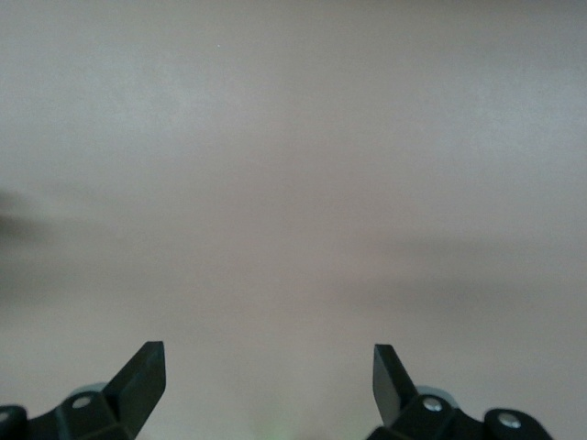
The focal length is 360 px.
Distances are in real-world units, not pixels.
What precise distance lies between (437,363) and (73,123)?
29.18 inches

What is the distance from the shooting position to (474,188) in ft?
1.88

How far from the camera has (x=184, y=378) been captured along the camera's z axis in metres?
0.65

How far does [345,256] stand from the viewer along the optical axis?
600 millimetres

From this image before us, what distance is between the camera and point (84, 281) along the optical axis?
61.8 cm

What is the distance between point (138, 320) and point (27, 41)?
1.576 feet

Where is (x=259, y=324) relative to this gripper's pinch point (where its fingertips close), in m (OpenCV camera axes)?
(-0.054, 0.124, 0.464)

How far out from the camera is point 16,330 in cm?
63.8

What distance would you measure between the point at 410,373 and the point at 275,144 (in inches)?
18.56

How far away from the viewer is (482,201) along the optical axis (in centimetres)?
57.7

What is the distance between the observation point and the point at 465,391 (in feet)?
2.12

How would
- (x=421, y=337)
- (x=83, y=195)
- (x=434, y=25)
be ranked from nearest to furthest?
1. (x=434, y=25)
2. (x=83, y=195)
3. (x=421, y=337)

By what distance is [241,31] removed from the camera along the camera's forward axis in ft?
1.75

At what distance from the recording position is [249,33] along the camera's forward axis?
1.751 ft

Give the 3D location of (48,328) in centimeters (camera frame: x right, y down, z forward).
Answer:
(-44.8, 19.4, 63.6)

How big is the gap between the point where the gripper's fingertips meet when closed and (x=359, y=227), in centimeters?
44.4

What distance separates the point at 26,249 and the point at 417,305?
68.6 cm

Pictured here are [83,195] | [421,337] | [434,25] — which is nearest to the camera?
[434,25]

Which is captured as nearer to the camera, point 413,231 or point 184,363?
point 413,231

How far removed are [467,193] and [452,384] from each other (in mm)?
350

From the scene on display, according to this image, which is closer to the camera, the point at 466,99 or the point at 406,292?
the point at 466,99

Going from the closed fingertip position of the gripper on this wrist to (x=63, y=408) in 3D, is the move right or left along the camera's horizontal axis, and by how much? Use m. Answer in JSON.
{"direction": "left", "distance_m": 0.057}

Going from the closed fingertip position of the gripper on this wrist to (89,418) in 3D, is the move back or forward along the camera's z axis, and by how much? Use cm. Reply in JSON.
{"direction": "back", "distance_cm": 6.5}

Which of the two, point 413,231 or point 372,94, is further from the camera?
point 413,231

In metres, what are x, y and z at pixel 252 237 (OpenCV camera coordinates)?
(-0.072, 0.028, 0.597)

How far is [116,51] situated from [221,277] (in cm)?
39.4

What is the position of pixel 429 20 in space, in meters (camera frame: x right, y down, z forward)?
(0.200, -0.300, 0.525)
